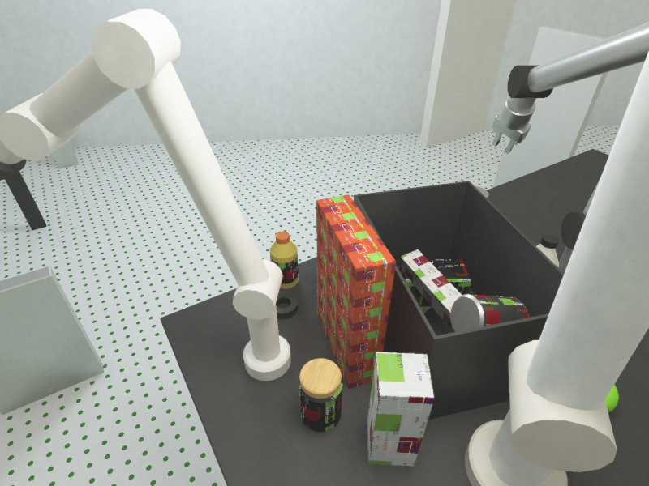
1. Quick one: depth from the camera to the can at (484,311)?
653 mm
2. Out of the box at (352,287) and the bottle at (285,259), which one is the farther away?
the bottle
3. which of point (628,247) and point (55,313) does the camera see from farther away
point (55,313)
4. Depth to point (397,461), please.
634 mm
